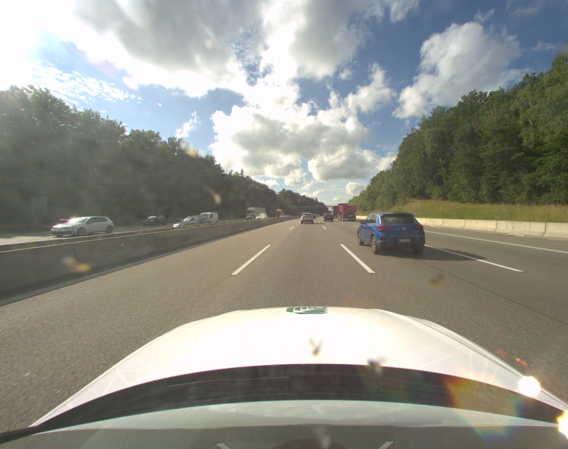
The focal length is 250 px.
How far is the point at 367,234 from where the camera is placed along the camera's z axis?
9915mm

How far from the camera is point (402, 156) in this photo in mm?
71832

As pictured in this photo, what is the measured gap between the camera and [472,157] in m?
40.4

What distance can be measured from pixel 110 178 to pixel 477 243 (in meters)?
61.1

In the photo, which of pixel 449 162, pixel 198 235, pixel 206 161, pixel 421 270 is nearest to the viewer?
pixel 421 270

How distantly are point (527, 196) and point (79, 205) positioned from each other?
195 feet

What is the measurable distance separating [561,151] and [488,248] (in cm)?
2712

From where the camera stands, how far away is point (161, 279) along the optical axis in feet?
20.6

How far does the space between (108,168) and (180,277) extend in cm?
6236

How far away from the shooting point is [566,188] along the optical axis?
26.8 metres

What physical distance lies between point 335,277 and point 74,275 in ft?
21.8

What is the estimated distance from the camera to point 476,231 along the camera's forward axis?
1719cm

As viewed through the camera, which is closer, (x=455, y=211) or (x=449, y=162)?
(x=455, y=211)

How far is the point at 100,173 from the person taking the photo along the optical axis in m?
51.3

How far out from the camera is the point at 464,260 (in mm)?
7402

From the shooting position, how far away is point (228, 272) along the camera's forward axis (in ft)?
22.3

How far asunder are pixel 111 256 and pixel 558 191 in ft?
132

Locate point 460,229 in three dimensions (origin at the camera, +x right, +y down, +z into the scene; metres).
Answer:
(14.20, 0.41, 19.10)

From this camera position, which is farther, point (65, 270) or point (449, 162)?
point (449, 162)

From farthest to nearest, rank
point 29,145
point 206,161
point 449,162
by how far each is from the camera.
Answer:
point 206,161, point 449,162, point 29,145

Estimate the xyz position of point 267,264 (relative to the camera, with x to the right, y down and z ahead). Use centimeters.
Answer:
(-46, 119, 776)

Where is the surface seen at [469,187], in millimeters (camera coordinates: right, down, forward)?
(29242, -5648, 36968)

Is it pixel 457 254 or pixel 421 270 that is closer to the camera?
pixel 421 270
